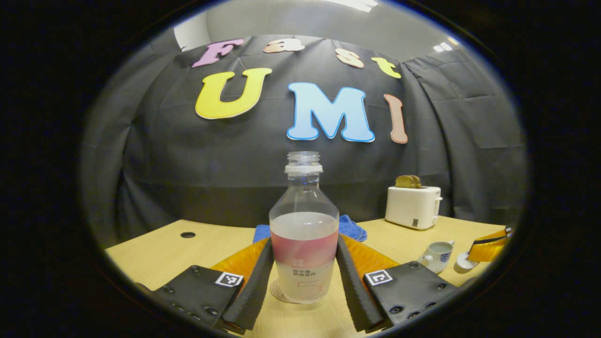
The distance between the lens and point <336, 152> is fifty-seven centimetres.
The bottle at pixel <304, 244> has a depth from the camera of ten centimetres.
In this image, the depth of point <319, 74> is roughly fifty-eight centimetres.
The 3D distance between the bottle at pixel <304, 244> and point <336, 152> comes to fifty-one centimetres.
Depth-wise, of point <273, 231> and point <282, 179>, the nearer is point <273, 231>.
